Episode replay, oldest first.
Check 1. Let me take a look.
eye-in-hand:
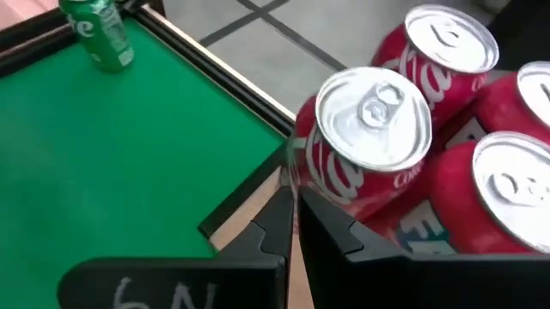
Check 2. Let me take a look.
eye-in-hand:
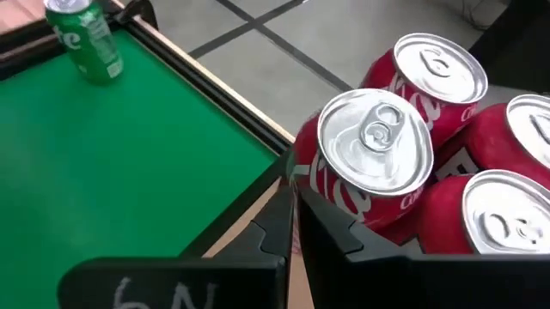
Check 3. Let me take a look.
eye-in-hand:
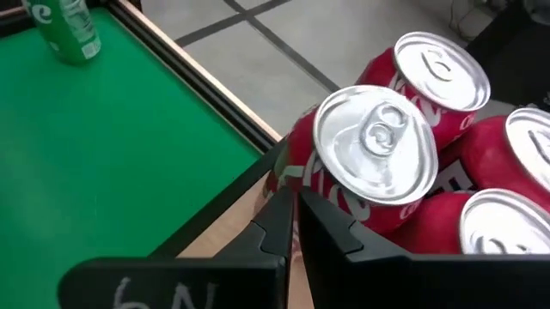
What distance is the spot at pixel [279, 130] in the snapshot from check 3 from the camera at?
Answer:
Roughly 1449 mm.
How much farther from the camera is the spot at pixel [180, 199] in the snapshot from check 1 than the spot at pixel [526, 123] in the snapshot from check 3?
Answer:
226 mm.
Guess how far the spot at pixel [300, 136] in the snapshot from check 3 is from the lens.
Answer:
Roughly 124 mm.
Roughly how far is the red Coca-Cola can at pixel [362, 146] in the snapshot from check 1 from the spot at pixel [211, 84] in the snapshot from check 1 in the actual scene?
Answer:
Roughly 389 mm.
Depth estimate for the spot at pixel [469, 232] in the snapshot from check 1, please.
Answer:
Roughly 114 mm.
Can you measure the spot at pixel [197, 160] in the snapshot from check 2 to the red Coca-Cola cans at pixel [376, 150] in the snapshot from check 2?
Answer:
Roughly 321 mm.
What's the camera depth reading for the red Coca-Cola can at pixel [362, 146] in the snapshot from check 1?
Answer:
Roughly 116 mm.
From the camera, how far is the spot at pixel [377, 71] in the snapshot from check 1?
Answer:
Roughly 131 mm.
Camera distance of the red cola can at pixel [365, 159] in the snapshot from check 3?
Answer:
Roughly 110 mm.
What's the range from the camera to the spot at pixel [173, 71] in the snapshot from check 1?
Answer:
Roughly 466 mm.
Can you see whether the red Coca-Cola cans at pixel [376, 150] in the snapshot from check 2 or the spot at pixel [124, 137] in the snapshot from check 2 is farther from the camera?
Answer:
The spot at pixel [124, 137] in the snapshot from check 2.
